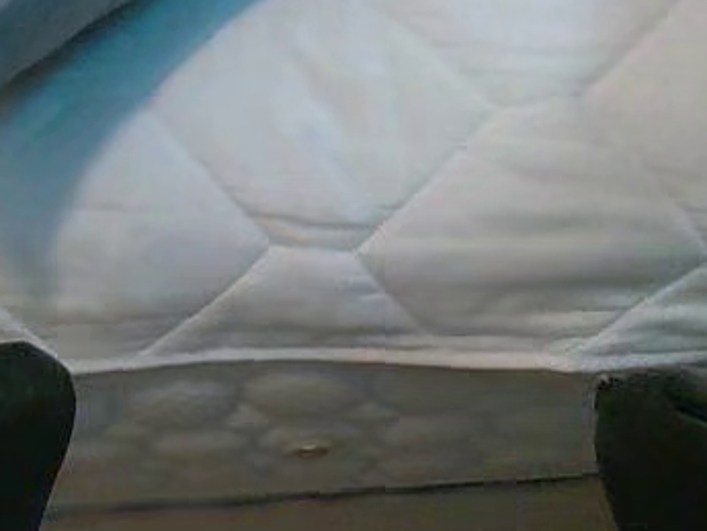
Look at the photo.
| pixel 414,437/pixel 304,372 farther from lens | Pixel 414,437 |
| pixel 472,413/pixel 394,288 farther from lens | Pixel 472,413 |
| pixel 212,109/pixel 197,394 farther from lens | Pixel 197,394 |
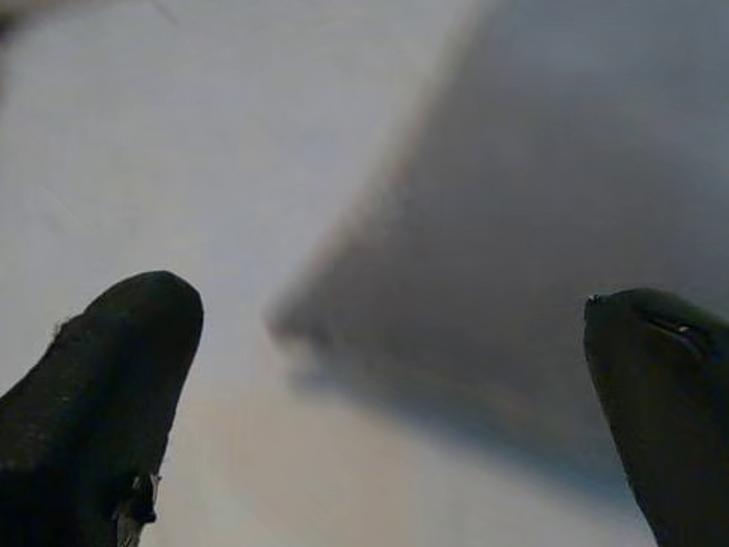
| pixel 496,502/pixel 136,481 farther from lens | Pixel 496,502 |
| pixel 648,459/pixel 311,334 farther from lens | Pixel 311,334 |
